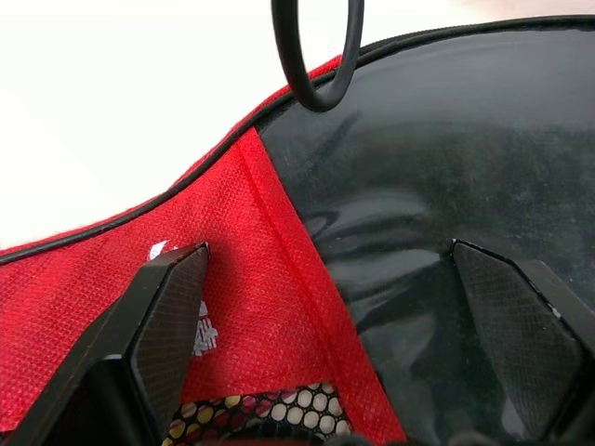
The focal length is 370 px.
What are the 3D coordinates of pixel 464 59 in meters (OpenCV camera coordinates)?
(0.062, -0.059, 0.131)

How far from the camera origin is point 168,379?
0.234 feet

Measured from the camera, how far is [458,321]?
0.314ft

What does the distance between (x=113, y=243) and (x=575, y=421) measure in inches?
4.43

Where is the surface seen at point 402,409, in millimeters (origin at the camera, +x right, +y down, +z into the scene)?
(27, 46, 89)

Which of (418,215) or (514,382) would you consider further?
(418,215)

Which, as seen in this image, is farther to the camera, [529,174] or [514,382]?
[529,174]

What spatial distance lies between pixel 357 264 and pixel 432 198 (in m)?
0.03

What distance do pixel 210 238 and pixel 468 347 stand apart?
0.08 meters

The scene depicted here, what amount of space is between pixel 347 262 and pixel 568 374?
0.179ft

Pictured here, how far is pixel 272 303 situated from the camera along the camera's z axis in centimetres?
9.7

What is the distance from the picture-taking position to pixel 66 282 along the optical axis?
98 millimetres

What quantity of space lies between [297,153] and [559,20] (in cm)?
11.3

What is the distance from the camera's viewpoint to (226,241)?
4.21 inches

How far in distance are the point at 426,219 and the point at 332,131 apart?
0.04 metres

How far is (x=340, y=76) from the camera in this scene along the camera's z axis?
0.11 m

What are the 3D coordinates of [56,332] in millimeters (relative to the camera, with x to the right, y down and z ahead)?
(-59, 27, 91)

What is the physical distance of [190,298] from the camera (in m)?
0.09

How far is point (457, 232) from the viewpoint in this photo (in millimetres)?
105

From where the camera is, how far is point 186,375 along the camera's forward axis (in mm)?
90
